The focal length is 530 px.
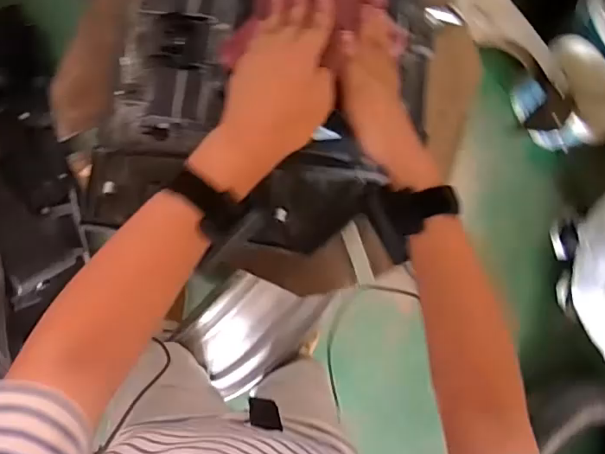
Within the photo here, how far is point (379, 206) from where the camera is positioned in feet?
1.551

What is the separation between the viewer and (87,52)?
0.661 metres

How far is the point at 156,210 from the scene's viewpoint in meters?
0.365

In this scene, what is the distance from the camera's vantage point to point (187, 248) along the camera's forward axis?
1.224 ft

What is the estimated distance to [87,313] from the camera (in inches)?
12.92

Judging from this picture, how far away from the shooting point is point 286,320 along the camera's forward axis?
39.14 inches

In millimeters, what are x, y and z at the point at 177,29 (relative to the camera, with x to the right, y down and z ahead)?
(-125, -223, 556)

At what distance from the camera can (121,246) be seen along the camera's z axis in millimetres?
350

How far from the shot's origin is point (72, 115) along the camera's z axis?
0.644 m

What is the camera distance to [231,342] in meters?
1.008
